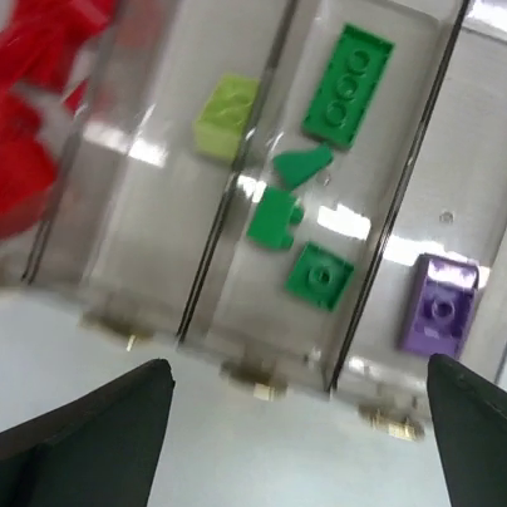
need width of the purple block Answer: About 0.035 m.
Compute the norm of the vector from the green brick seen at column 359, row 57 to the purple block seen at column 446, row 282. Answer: About 0.140 m.
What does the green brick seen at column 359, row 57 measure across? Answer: About 0.031 m.
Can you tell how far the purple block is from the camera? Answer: About 0.282 m.
